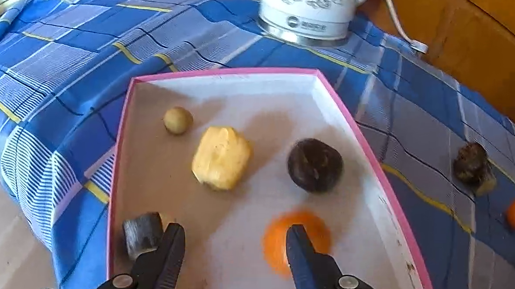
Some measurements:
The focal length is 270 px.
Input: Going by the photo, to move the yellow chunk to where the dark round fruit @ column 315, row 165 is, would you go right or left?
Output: right
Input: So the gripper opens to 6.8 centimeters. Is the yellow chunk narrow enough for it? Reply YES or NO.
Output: YES
